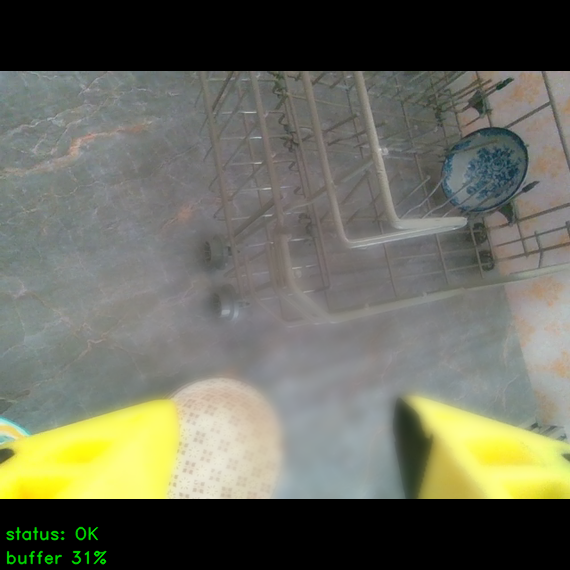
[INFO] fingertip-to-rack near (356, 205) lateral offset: 98 mm right.
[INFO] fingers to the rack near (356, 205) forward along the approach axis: 420 mm.
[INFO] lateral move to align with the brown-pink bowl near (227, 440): 51 mm left.
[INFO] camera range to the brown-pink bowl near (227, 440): 309 mm.
